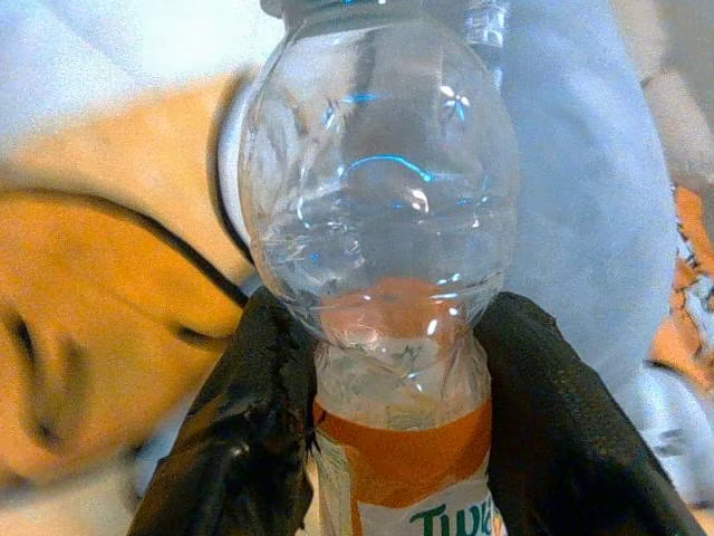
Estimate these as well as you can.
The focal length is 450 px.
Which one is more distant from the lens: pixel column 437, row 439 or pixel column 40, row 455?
pixel column 40, row 455
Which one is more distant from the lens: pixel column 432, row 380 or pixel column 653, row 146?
pixel column 653, row 146
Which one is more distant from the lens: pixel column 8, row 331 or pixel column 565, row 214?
pixel column 565, row 214
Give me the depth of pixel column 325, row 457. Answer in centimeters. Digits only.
7.2
